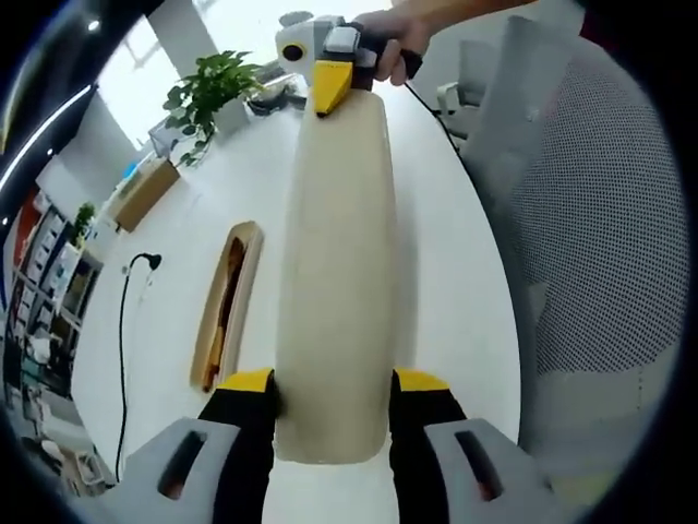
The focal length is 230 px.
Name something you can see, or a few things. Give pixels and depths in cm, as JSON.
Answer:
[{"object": "white table", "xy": [458, 273], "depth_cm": 21.6}]

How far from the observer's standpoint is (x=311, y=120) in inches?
4.68

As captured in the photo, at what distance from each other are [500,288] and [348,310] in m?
0.186

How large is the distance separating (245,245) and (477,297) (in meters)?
0.291

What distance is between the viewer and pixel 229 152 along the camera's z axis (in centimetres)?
59.5

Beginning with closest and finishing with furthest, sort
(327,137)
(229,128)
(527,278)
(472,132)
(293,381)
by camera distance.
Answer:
1. (293,381)
2. (327,137)
3. (527,278)
4. (472,132)
5. (229,128)

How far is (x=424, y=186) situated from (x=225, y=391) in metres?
0.318

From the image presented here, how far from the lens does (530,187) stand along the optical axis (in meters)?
0.182

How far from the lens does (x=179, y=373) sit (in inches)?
9.18

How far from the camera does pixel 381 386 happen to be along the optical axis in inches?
3.66

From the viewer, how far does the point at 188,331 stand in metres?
0.268

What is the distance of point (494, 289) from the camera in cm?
19.5

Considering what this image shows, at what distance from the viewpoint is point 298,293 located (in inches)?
3.82

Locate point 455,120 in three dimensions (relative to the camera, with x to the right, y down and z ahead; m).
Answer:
(0.700, -0.890, 1.097)

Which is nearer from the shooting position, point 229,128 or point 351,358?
point 351,358

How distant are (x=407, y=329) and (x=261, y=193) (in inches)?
13.23

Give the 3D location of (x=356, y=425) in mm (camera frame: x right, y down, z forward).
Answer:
(6, 72, 86)

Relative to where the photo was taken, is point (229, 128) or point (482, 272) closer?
point (482, 272)
